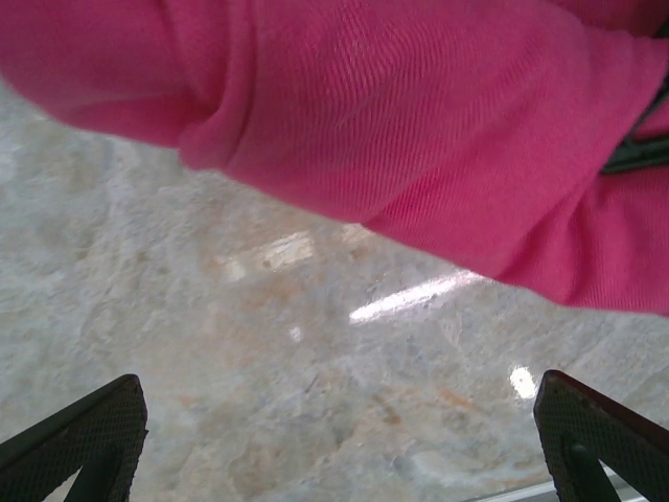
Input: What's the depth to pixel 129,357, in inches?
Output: about 10 in
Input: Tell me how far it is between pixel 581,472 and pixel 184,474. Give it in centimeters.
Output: about 29 cm
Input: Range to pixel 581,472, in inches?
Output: about 3 in
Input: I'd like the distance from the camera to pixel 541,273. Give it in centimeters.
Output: about 17 cm
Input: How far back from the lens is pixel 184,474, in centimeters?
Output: about 29 cm
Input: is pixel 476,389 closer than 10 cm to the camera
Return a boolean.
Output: false
